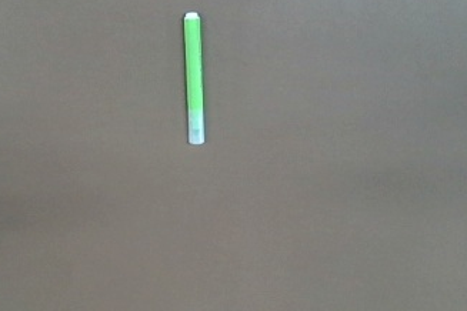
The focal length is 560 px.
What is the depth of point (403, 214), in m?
0.599
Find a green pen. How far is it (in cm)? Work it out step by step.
Position in the image: (193, 20)
Endpoints: (191, 12), (196, 143)
Span in the image = sqrt((196 - 191)**2 + (143 - 12)**2) = 131 px
True span ~ 13.3 cm
Distance = focal length * true span / span in the image = 560 * 13.3 / 131 = 56.9 cm
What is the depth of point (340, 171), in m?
0.588
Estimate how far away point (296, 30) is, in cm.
55.8
